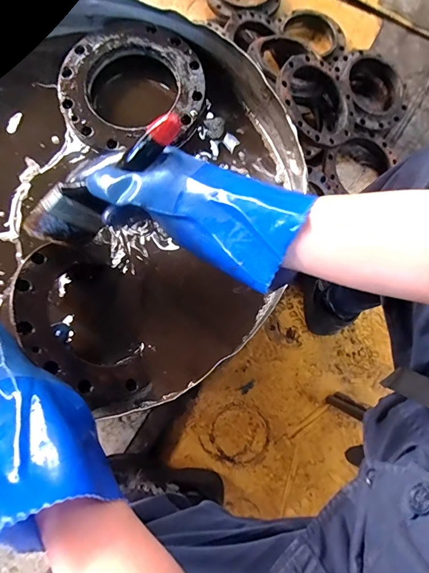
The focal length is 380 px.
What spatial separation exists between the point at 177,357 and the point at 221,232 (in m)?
0.194

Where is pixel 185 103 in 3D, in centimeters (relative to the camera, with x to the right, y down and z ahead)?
(-4.1, -25.6, 52.7)

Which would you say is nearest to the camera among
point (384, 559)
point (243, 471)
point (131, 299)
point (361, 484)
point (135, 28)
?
point (384, 559)

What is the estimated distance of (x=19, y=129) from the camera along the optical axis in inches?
21.10

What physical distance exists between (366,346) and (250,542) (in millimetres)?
565

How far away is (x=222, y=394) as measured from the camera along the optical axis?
0.785 metres

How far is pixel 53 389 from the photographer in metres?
0.326

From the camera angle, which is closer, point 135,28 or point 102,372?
point 102,372

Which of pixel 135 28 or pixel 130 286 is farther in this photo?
pixel 135 28

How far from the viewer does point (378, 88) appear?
3.156 feet

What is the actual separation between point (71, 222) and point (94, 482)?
0.262 metres

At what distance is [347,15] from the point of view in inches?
40.89

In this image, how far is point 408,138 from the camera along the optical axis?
94.4cm

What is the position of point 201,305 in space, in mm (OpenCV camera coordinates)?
(-17, 24, 488)

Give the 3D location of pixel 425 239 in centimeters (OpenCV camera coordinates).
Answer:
(15.1, -3.4, 26.9)

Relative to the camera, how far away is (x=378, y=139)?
87.9 centimetres

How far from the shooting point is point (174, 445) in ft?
2.471

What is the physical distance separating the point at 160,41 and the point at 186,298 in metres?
0.376

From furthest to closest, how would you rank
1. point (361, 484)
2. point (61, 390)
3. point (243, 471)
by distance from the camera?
point (243, 471) > point (361, 484) > point (61, 390)

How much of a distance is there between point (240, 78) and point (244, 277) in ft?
1.156

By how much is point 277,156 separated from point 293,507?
65.5 centimetres

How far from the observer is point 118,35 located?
1.767 ft

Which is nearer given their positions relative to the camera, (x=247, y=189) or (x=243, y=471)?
(x=247, y=189)
